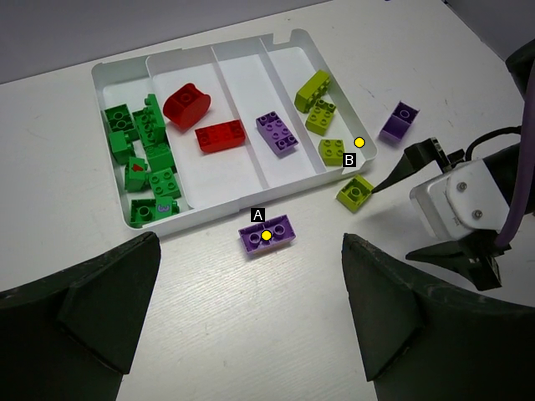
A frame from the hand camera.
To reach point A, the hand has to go right.
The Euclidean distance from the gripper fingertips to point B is 38 centimeters.
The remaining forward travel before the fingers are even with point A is 15 centimeters.
